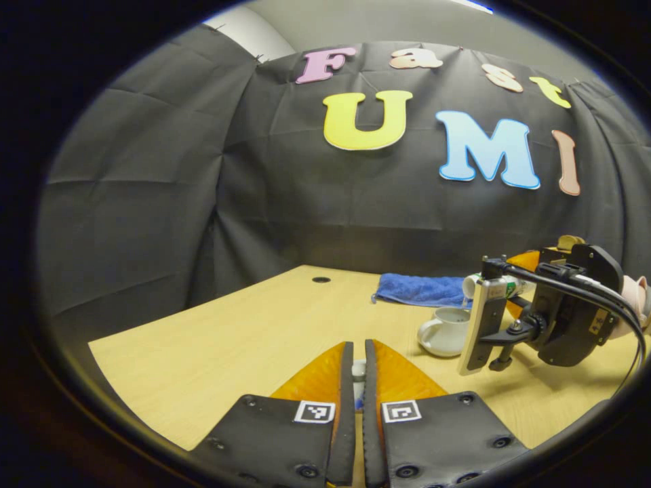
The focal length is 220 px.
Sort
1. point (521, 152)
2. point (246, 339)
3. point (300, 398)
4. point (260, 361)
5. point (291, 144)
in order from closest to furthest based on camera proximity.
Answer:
point (300, 398)
point (260, 361)
point (246, 339)
point (521, 152)
point (291, 144)

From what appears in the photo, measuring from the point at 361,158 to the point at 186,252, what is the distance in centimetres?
80.3

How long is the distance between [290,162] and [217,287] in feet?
2.264

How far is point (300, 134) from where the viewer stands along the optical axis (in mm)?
787

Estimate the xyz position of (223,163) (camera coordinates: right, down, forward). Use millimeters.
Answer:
(-494, -426, 888)

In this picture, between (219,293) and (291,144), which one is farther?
(219,293)

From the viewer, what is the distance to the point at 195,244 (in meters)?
0.818

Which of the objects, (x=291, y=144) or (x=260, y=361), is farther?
(x=291, y=144)

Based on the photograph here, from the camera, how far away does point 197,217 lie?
2.686 ft

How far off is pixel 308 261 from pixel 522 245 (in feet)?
2.768

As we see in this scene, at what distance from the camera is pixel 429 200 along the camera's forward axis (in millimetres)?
669

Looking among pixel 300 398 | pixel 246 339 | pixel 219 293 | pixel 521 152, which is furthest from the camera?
pixel 219 293

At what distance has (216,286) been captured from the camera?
90.7 centimetres

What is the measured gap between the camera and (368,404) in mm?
65

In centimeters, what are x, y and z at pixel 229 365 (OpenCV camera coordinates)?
(-15.3, 20.1, 25.7)

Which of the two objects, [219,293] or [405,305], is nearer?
[405,305]

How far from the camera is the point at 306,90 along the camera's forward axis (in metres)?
0.779

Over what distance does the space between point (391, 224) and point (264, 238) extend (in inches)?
20.43

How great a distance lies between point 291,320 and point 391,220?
505 mm

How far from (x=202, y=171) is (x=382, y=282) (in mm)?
879

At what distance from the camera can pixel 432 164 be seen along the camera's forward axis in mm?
646

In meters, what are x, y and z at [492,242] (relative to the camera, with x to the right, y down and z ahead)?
(0.572, -0.010, 0.597)

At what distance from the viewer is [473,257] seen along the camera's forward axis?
63.7 cm
